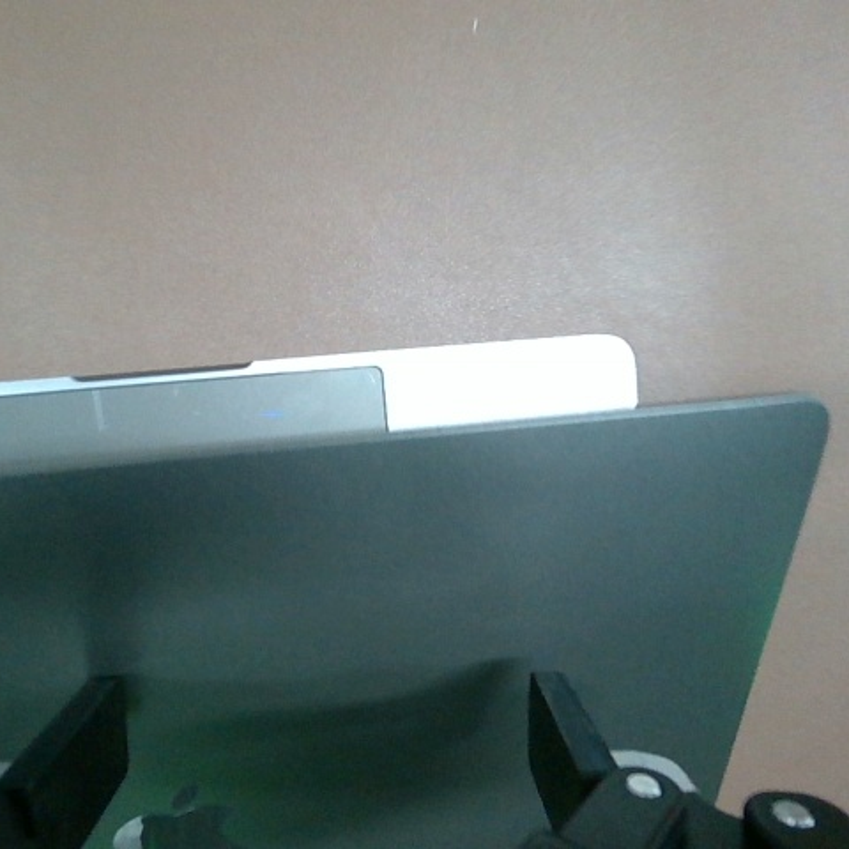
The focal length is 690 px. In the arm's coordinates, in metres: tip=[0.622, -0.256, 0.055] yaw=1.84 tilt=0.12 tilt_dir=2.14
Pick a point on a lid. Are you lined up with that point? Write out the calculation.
Lid: pixel (368, 549)
Going straight down, the gripper lands at: (330, 685)
Offset right in the image: about 0.010 m
Offset up in the image: about 0.036 m
Image right, in the arm's axes = (cos(yaw), sin(yaw)) = (cos(1.84), sin(1.84)) = (-0.266, 0.964)
Image up, in the arm's axes = (-sin(yaw), cos(yaw)) = (-0.964, -0.266)
Move = offset right * image right + offset up * image up = 0.010 * (-0.266, 0.964) + 0.036 * (-0.964, -0.266) = (-0.037, 0.000) m
Target = tip + move = (0.622, -0.256) + (-0.037, 0.000) = (0.585, -0.256) m
Distance to move = sqrt((-0.037)^2 + 0.000^2) = 0.037 m
Lined up (within 0.02 m)? 0.037 >= 0.02, so no
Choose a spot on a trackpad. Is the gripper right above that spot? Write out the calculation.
Trackpad: pixel (156, 416)
Going straight down, the gripper lands at: (330, 685)
Offset right in the image: about -0.049 m
Offset up in the image: about 0.065 m
Image right, in the arm's axes = (cos(yaw), sin(yaw)) = (cos(1.84), sin(1.84)) = (-0.266, 0.964)
Image up, in the arm's axes = (-sin(yaw), cos(yaw)) = (-0.964, -0.266)
Move = offset right * image right + offset up * image up = -0.049 * (-0.266, 0.964) + 0.065 * (-0.964, -0.266) = (-0.050, -0.065) m
Target = tip + move = (0.622, -0.256) + (-0.050, -0.065) = (0.572, -0.321) m
Distance to move = sqrt((-0.050)^2 + (-0.065)^2) = 0.082 m
Lined up (within 0.02 m)? 0.082 >= 0.02, so no
